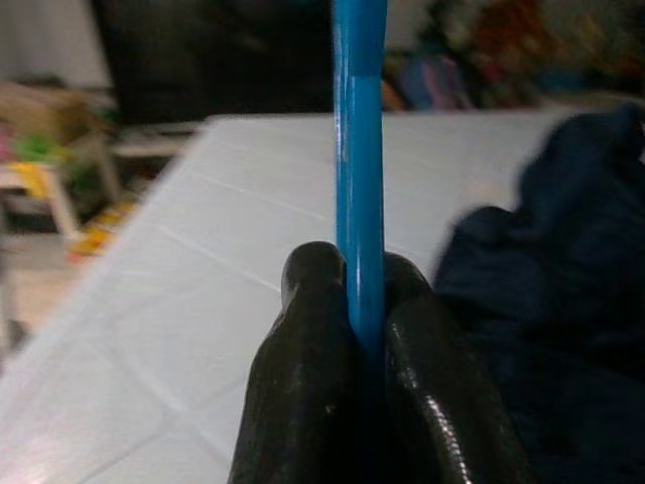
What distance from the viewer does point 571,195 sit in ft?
0.677

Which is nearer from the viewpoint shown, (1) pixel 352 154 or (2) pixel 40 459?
(1) pixel 352 154

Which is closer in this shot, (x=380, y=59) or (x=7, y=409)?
(x=380, y=59)

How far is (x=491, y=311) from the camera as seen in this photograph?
223 millimetres

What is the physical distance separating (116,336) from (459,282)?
22.2cm

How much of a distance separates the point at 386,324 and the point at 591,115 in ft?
0.709

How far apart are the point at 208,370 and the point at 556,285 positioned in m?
0.195

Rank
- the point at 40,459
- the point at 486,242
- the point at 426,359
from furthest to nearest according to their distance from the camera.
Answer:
the point at 486,242 → the point at 40,459 → the point at 426,359

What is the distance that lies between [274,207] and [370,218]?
36.7cm

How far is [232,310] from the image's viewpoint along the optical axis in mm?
289

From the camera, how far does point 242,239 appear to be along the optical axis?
1.226 feet

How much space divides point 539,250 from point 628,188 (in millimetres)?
48

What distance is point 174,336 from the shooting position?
0.877 feet

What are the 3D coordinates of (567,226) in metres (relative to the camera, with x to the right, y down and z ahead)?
(0.121, -0.007, 0.207)

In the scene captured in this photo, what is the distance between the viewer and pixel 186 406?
22.0 centimetres

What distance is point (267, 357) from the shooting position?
63 millimetres

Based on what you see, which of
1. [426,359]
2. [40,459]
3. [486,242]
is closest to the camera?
[426,359]

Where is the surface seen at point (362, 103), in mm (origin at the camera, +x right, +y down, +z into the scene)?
(6, -24, 71)

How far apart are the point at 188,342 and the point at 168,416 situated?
55mm

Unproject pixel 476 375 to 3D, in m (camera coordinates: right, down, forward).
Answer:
(0.021, 0.019, 0.059)

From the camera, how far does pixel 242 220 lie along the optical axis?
406 millimetres

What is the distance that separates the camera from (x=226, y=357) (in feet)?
0.821

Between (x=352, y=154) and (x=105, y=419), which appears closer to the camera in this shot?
(x=352, y=154)
